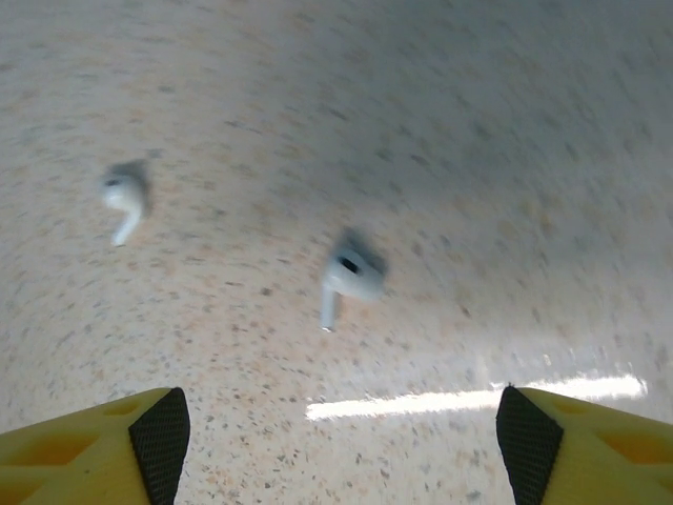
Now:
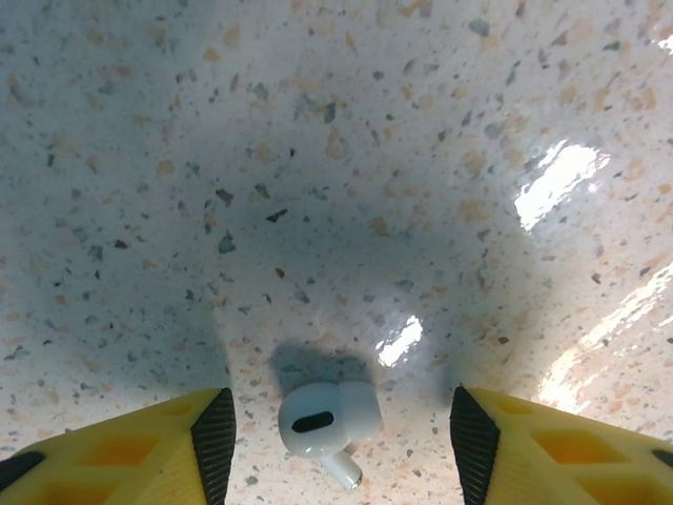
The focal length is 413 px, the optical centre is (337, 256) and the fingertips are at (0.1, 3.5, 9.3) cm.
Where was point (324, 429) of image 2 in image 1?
[348, 272]
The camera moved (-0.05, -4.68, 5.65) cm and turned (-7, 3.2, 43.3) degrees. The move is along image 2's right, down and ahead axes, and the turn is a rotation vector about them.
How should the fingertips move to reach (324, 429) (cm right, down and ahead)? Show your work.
Match in image 1: (348, 272)
Lens distortion: small
Without the rotation = (348, 272) rotated by (7, -3.2, -43.3) degrees = (317, 223)
Disparity in y = 223 - 429 = -206 px
Pixels from centre = 223 - 256 = -33 px
Depth = (focal length * move down - pixels from centre * move ahead) / disparity = (413 * (-4.68) - (-33) * 5.65) / (-206) = (-1932.84 - (-186.45)) / (-206) = -1746.39 / (-206) = 8.5 cm
Right of the camera = (x - centre x) * depth / focal length = (324 - 337) * 8.5 / 413 = -0.3 cm
Down from the camera = (y - centre y) * depth / focal length = (429 - 256) * 8.5 / 413 = 3.6 cm
From the fingertips = (right, down, depth) - fingertips = (-0.3, 3.6, 8.5) - (0.1, 3.5, 9.3) = (-0.4, 0.1, -0.8) cm
If I closed now, would that point be between the fingertips? yes
